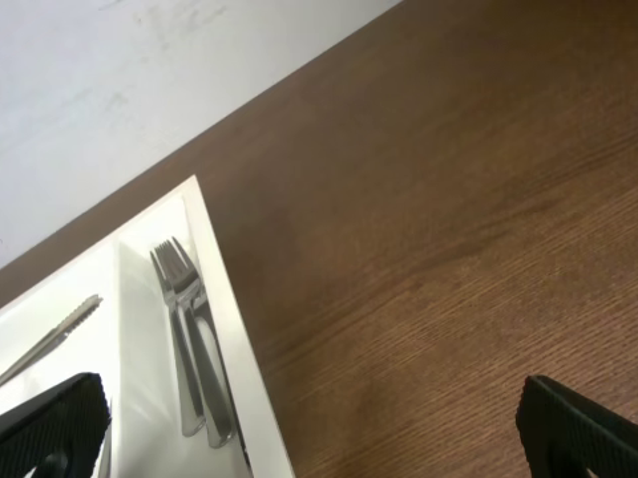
> The fork near <176, 266>: still ahead of the fingertips after they advance 50 cm in the direction they face?
no
> does the tool need to go right to center on the fork near <176, 266>
no
